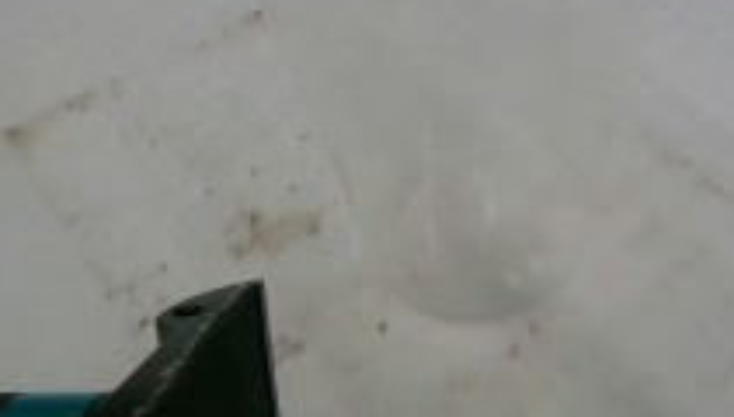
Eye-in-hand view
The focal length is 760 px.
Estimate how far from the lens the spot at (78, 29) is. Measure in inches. Roughly 9.1 in from the viewpoint.
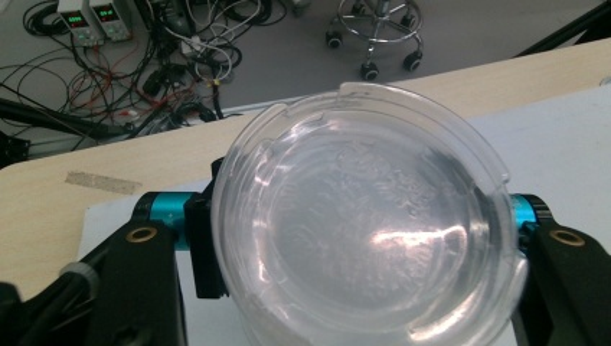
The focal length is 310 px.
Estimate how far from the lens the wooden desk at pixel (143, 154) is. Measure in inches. Roughly 11.3 in from the viewpoint.
